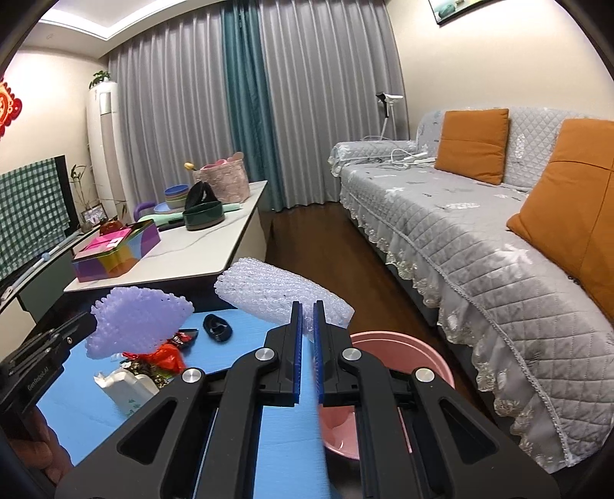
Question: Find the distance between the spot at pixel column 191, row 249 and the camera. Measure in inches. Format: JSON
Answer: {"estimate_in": 21.8}

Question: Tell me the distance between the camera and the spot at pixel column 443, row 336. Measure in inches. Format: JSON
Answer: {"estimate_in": 22.9}

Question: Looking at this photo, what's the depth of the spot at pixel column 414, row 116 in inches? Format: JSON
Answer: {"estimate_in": 70.3}

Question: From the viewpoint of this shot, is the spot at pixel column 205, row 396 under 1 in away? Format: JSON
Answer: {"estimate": false}

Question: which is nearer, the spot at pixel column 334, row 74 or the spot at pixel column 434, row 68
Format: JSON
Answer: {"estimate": "spot at pixel column 434, row 68"}

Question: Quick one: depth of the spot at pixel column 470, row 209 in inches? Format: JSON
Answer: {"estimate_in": 21.5}

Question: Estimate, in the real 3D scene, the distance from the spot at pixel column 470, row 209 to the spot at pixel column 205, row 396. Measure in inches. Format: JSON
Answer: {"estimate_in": 28.2}

